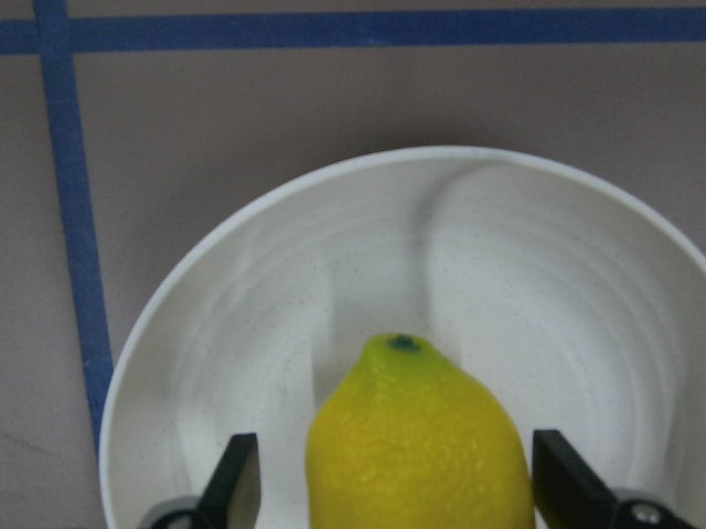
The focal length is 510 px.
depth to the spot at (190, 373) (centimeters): 16.2
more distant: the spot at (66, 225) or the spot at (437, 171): spot at (66, 225)
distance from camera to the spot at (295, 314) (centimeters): 16.4
